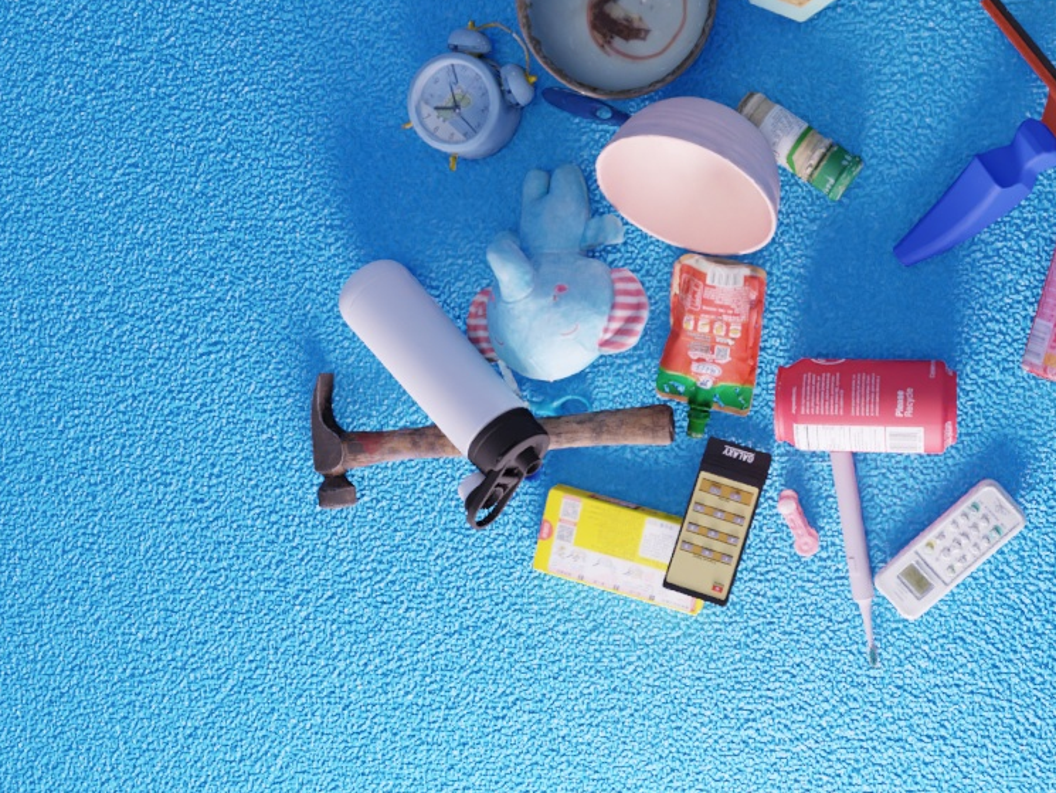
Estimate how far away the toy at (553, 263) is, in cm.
106.8
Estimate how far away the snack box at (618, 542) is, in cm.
112.2
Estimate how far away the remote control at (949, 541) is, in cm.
107.3
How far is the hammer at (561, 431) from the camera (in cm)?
111.9
